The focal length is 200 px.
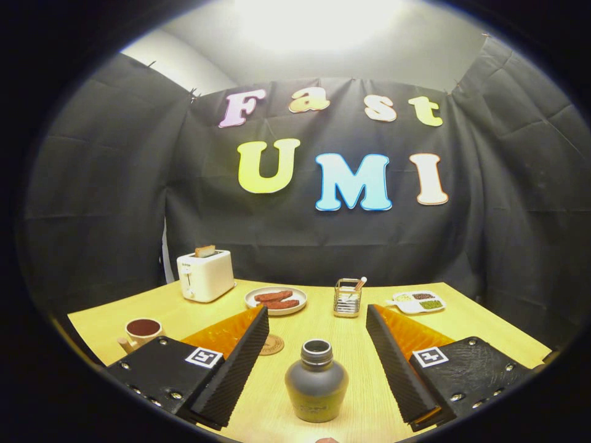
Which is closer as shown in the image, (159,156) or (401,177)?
(401,177)

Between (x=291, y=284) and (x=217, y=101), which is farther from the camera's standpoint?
(x=217, y=101)

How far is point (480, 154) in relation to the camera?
606 mm

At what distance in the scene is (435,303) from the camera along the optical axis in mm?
434

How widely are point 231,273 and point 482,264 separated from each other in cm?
108.0

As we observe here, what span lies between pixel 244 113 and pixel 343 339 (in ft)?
4.46

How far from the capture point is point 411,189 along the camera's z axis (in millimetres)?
760

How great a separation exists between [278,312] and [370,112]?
109.0 centimetres

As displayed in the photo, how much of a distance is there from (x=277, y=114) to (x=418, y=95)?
840mm

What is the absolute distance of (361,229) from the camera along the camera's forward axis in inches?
31.69

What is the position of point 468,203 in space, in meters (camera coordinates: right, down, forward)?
(0.774, -0.105, 0.664)

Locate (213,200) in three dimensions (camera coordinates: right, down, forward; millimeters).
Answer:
(-443, -130, 1026)

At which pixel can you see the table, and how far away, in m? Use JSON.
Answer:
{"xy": [474, 326], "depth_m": 0.268}

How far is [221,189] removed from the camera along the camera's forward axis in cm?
101.5

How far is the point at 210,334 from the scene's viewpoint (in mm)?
93

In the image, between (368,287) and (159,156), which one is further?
(159,156)

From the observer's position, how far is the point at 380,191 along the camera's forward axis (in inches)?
31.32

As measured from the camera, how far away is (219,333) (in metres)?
0.10
